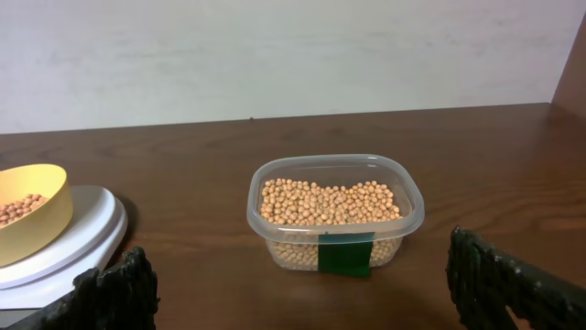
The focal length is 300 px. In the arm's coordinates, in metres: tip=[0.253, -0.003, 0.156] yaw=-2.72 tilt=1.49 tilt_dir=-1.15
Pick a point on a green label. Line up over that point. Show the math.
Green label: pixel (342, 257)
Where the gripper would land: below the picture
Error right in the picture ≈ 0.044 m
Error up in the picture ≈ 0.124 m
Picture right, in the arm's axes = (cos(yaw), sin(yaw)) = (cos(-2.72), sin(-2.72)) = (-0.912, -0.409)
Picture up, in the arm's axes = (-sin(yaw), cos(yaw)) = (0.409, -0.912)
Move = error right * picture right + error up * picture up = 0.044 * (-0.912, -0.409) + 0.124 * (0.409, -0.912) = (0.011, -0.131) m
New position = tip + move = (0.253, -0.003) + (0.011, -0.131) = (0.264, -0.134) m
Distance to move = sqrt(0.011^2 + (-0.131)^2) = 0.131 m
Lined up before the move (within 0.02 m)? 0.131 >= 0.02, so no
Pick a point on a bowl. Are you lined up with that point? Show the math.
Bowl: pixel (27, 234)
Where the gripper would land: below the picture
Error right in the picture ≈ -0.234 m
Error up in the picture ≈ 0.129 m
Picture right, in the arm's axes = (cos(yaw), sin(yaw)) = (cos(-2.72), sin(-2.72)) = (-0.912, -0.409)
Picture up, in the arm's axes = (-sin(yaw), cos(yaw)) = (0.409, -0.912)
Move = error right * picture right + error up * picture up = -0.234 * (-0.912, -0.409) + 0.129 * (0.409, -0.912) = (0.266, -0.022) m
New position = tip + move = (0.253, -0.003) + (0.266, -0.022) = (0.519, -0.025) m
Distance to move = sqrt(0.266^2 + (-0.022)^2) = 0.267 m
Lined up (within 0.02 m)? 0.267 >= 0.02, so no
